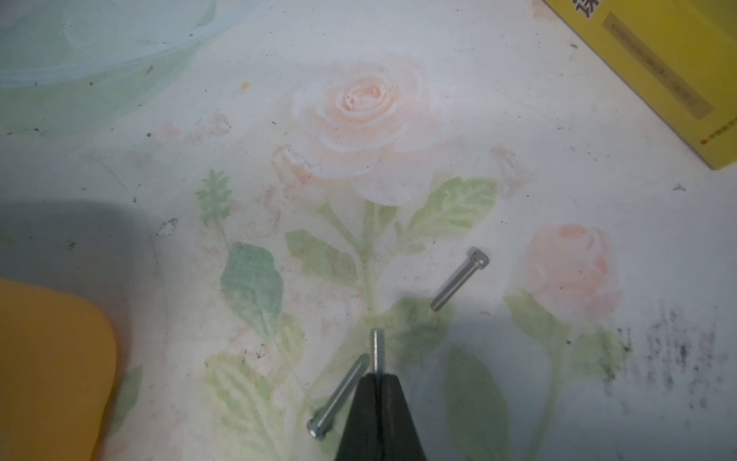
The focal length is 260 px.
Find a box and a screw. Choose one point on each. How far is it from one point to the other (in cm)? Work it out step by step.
Box: pixel (666, 43), depth: about 13.8 cm
Screw: pixel (477, 261), depth: about 12.9 cm
Offset across the image: about 15.1 cm
Depth offset = 13.8 - 12.9 = 0.9 cm
Total distance = sqrt(offset across the image^2 + depth offset^2) = sqrt(15.1^2 + 0.9^2) = 15.1 cm
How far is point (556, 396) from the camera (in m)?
0.112
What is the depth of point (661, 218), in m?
0.133
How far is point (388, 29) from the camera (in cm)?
19.6
